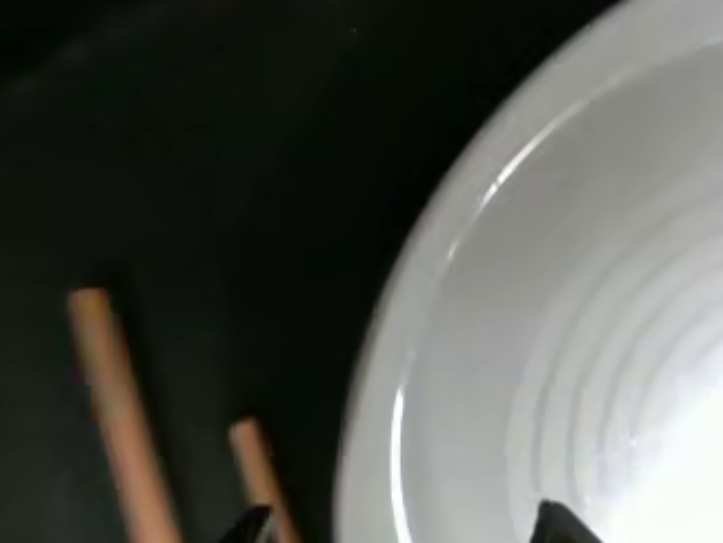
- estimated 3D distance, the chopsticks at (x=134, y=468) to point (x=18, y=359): 2.7 centimetres
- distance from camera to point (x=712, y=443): 15.5 centimetres
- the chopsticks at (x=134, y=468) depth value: 13.2 centimetres
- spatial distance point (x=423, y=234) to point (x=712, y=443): 8.4 centimetres
